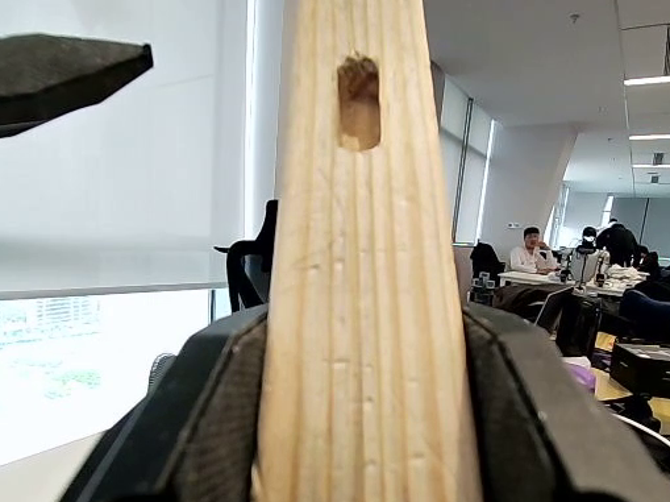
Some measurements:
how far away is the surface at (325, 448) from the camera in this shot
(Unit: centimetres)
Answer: 6.6 centimetres
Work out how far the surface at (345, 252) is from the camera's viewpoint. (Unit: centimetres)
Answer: 8.1 centimetres
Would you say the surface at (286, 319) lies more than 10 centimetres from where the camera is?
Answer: No
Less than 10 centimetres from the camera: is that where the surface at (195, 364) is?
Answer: Yes
